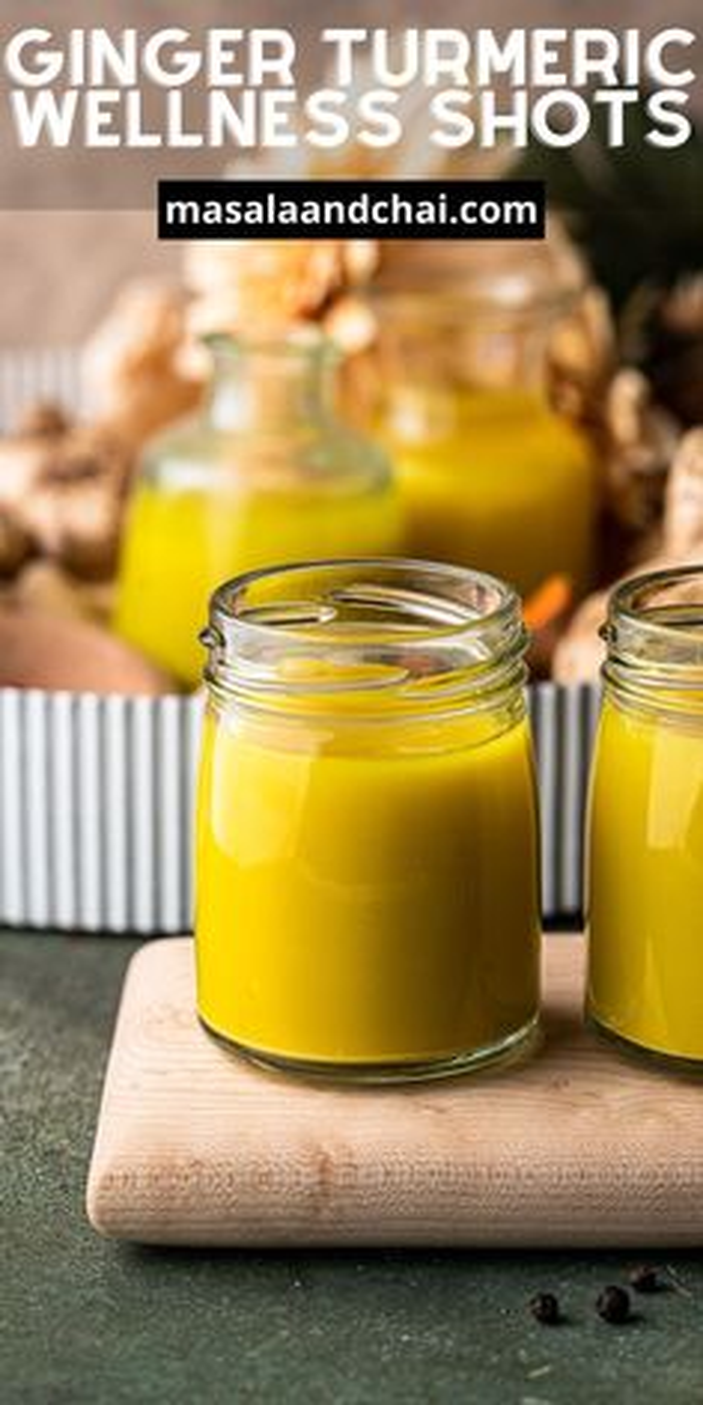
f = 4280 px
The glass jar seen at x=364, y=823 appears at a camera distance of 0.683 m.
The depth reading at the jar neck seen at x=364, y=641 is 0.699 m.
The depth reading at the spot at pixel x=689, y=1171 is 0.681 m.
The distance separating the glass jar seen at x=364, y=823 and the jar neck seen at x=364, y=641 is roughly 0.033 m.
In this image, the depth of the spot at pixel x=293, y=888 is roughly 0.688 m.
